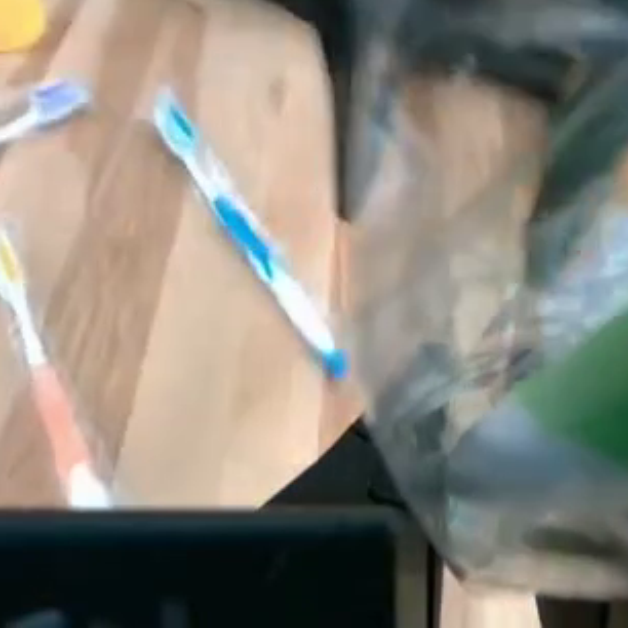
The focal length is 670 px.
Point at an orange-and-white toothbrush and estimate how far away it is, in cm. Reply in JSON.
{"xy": [81, 483], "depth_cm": 26.8}
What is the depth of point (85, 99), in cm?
36.9
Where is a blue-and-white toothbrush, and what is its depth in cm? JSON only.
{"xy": [177, 128], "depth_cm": 38.0}
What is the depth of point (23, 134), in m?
0.348
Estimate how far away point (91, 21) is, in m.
0.412
